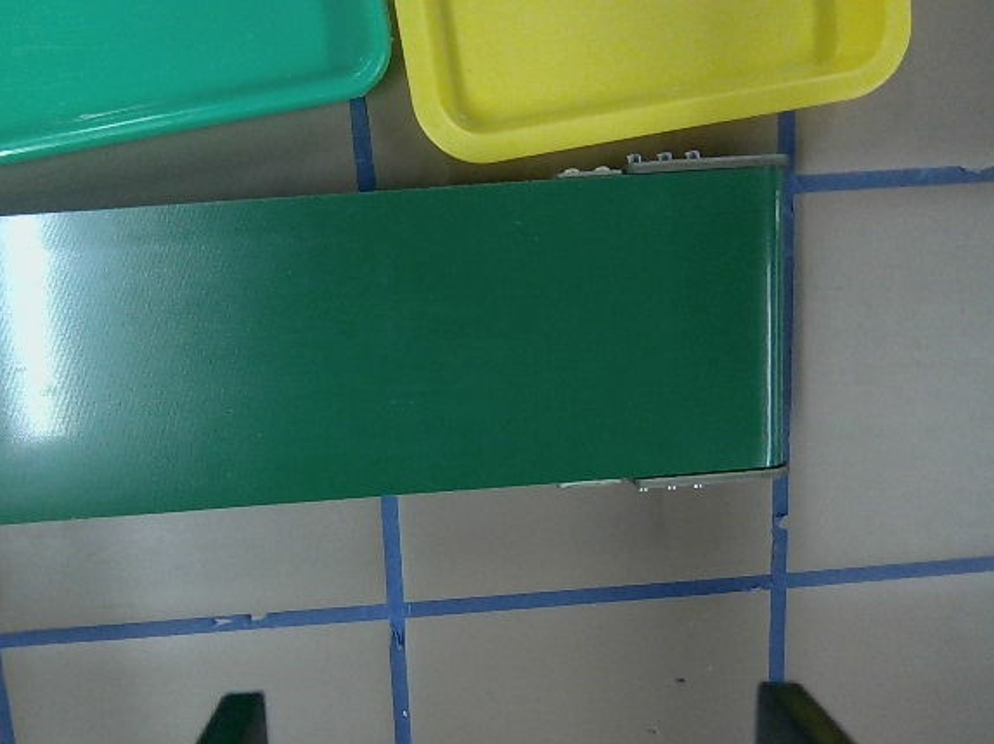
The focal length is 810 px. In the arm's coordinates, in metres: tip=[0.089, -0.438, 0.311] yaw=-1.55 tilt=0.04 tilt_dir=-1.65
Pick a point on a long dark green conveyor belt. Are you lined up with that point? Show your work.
Long dark green conveyor belt: at (568, 329)
Spot straight below the gripper: (451, 474)
Gap right in the picture ≈ 0.059 m
Gap up in the picture ≈ 0.072 m
Picture right, in the arm's axes = (cos(yaw), sin(yaw)) = (cos(-1.55), sin(-1.55)) = (0.021, -1.000)
Picture up, in the arm's axes = (-sin(yaw), cos(yaw)) = (1.000, 0.021)
Move = gap right × picture right + gap up × picture up = 0.059 × (0.021, -1.000) + 0.072 × (1.000, 0.021) = (0.073, -0.057) m
Target = tip + move = (0.089, -0.438) + (0.073, -0.057) = (0.162, -0.495) m
Distance to move = √(0.073² + (-0.057)²) = 0.093 m
Lined up (within 0.02 m)? 0.093 ≥ 0.02, so no
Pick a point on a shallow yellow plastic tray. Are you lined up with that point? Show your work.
Shallow yellow plastic tray: at (515, 78)
Spot straight below the gripper: (451, 474)
Gap right in the picture ≈ 0.041 m
Gap up in the picture ≈ 0.207 m
Picture right, in the arm's axes = (cos(yaw), sin(yaw)) = (cos(-1.55), sin(-1.55)) = (0.021, -1.000)
Picture up, in the arm's axes = (-sin(yaw), cos(yaw)) = (1.000, 0.021)
Move = gap right × picture right + gap up × picture up = 0.041 × (0.021, -1.000) + 0.207 × (1.000, 0.021) = (0.208, -0.037) m
Target = tip + move = (0.089, -0.438) + (0.208, -0.037) = (0.297, -0.475) m
Distance to move = √(0.208² + (-0.037)²) = 0.211 m
Lined up (within 0.02 m)? 0.211 ≥ 0.02, so no
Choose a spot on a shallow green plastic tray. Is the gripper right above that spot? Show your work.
Shallow green plastic tray: at (2, 78)
Spot straight below the gripper: (451, 474)
Gap right in the picture ≈ -0.233 m
Gap up in the picture ≈ 0.210 m
Picture right, in the arm's axes = (cos(yaw), sin(yaw)) = (cos(-1.55), sin(-1.55)) = (0.021, -1.000)
Picture up, in the arm's axes = (-sin(yaw), cos(yaw)) = (1.000, 0.021)
Move = gap right × picture right + gap up × picture up = -0.233 × (0.021, -1.000) + 0.210 × (1.000, 0.021) = (0.205, 0.237) m
Target = tip + move = (0.089, -0.438) + (0.205, 0.237) = (0.294, -0.201) m
Distance to move = √(0.205² + 0.237²) = 0.313 m
Lined up (within 0.02 m)? 0.313 ≥ 0.02, so no
